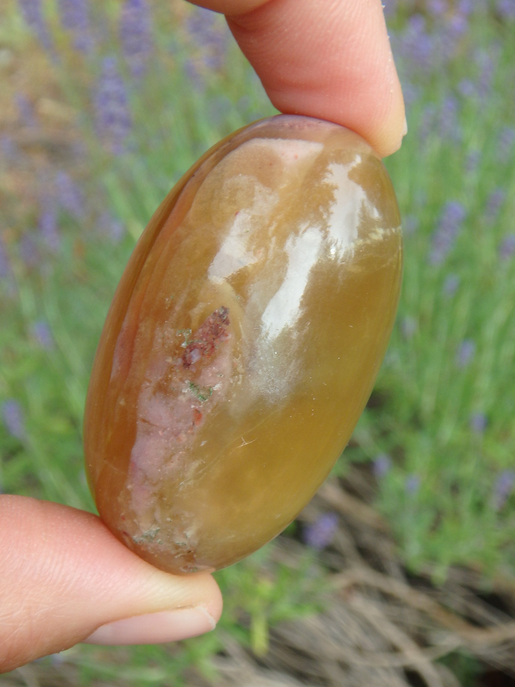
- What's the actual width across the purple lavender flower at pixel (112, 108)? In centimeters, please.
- 1.4 centimeters
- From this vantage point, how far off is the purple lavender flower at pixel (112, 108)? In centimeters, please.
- 41.3 centimeters
